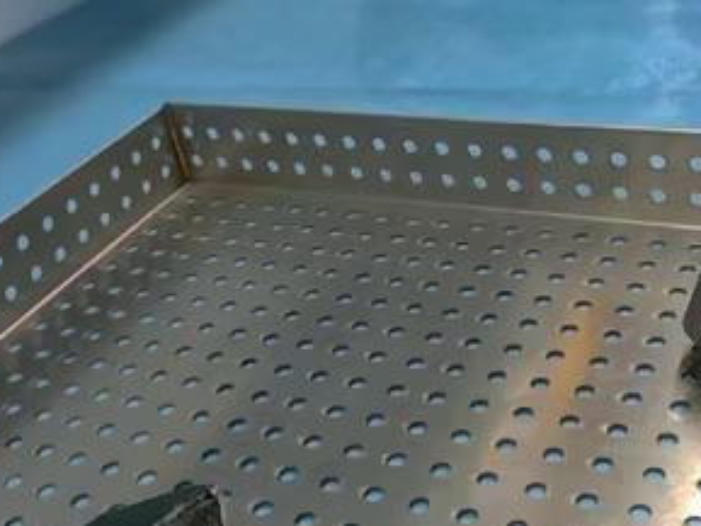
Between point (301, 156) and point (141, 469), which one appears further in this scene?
point (301, 156)

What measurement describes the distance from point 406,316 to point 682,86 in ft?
0.676

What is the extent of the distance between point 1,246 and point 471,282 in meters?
0.176

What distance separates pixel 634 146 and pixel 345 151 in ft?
0.392

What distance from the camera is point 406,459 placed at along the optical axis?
262 mm

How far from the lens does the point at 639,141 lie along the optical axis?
1.100 feet

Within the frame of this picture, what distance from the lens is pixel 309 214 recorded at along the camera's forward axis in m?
0.394

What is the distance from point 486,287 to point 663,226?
0.238 feet

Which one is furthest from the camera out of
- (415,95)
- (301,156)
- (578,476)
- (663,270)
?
(415,95)

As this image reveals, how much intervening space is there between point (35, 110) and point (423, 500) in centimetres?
40.8

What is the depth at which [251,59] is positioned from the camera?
1.900 ft

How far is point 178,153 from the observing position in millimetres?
440

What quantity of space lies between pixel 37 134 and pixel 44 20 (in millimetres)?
216

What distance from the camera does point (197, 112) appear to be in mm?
428

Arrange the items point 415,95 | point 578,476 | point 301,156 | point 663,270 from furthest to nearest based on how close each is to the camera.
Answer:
point 415,95
point 301,156
point 663,270
point 578,476

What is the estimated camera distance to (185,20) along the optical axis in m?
0.661

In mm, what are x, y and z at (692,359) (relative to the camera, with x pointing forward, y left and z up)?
(272, -101, -29)

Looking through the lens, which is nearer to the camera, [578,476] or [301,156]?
[578,476]

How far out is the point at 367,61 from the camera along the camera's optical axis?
0.541 meters

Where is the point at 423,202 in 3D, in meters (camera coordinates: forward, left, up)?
(0.388, -0.030, 0.024)

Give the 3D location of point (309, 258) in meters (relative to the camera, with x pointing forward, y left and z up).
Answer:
(0.364, 0.015, 0.001)

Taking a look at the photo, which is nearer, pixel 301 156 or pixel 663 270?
pixel 663 270

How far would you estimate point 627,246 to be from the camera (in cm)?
33.4
